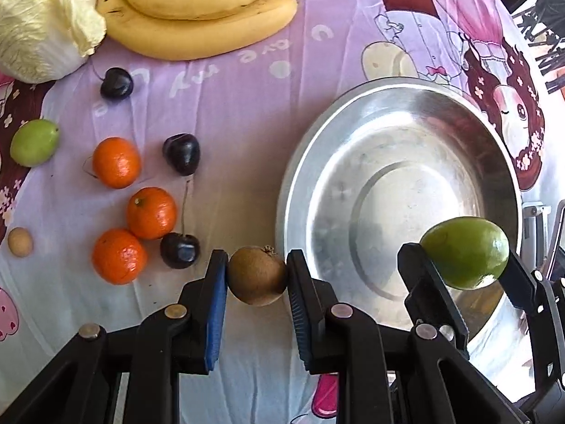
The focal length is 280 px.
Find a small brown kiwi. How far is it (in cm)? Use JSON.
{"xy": [258, 275], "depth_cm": 10.2}
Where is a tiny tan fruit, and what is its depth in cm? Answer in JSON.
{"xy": [20, 242], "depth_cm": 17.1}
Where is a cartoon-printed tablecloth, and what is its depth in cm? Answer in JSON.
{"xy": [233, 91], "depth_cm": 20.5}
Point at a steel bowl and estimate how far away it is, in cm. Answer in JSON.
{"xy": [348, 128], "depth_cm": 19.1}
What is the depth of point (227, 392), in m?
0.173
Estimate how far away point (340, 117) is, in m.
0.178
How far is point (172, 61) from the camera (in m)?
0.209
